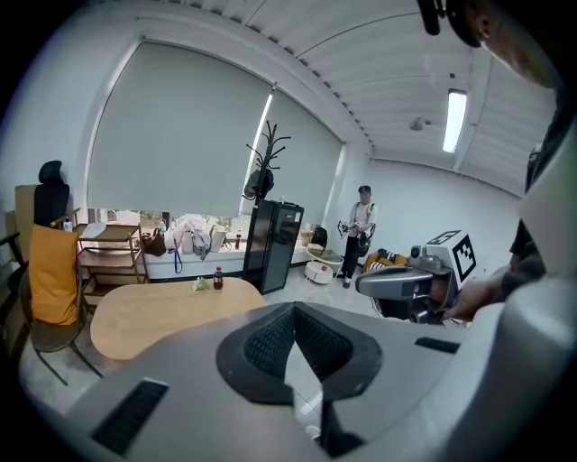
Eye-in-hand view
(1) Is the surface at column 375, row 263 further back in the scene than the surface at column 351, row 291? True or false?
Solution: True.
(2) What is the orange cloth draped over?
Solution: A chair.
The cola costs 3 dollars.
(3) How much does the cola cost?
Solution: The cola costs 3 dollars.
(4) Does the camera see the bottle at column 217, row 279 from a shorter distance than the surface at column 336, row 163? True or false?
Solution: True.
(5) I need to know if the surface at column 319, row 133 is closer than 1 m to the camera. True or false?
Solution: False.
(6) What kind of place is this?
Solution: It is an indoor room with white walls, large window blinds and a light-coloured floor.
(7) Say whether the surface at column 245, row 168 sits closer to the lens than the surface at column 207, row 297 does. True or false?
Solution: False.
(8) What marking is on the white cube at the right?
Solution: It has a black and white square marker pattern, like a printed tag.
